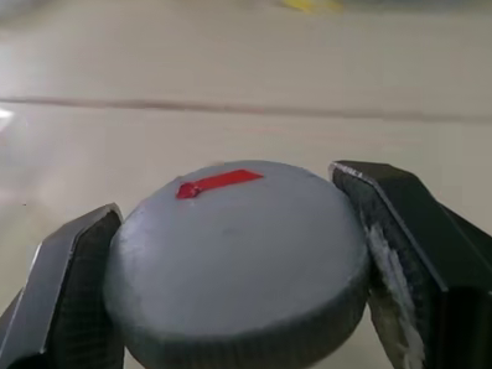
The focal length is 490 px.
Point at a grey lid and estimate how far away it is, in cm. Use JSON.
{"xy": [236, 284], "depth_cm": 7.2}
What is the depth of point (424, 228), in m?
0.066
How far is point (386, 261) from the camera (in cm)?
7.2
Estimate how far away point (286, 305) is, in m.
0.068
